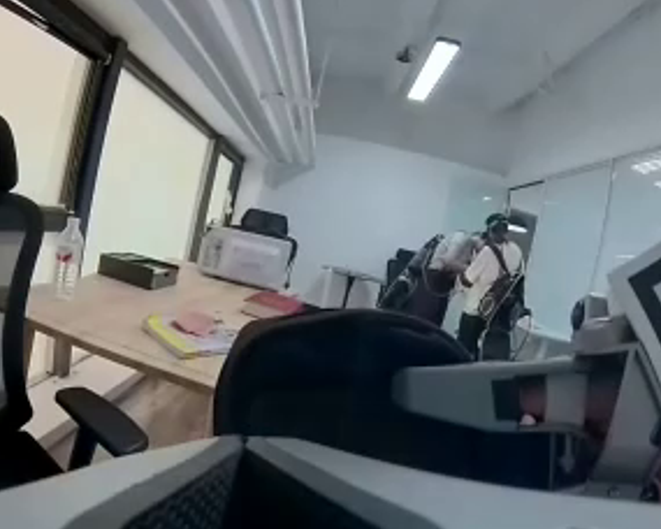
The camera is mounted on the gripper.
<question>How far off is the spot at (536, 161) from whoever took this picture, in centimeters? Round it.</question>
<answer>That's 430 cm.</answer>
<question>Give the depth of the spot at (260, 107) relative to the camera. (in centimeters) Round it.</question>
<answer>280 cm.</answer>
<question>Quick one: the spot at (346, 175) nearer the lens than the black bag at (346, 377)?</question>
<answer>No.</answer>
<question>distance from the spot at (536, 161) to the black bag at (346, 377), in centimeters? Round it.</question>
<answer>506 cm</answer>
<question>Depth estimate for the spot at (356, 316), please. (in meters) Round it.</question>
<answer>I'd estimate 0.21 m.</answer>
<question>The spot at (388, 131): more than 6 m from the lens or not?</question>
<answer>No.</answer>
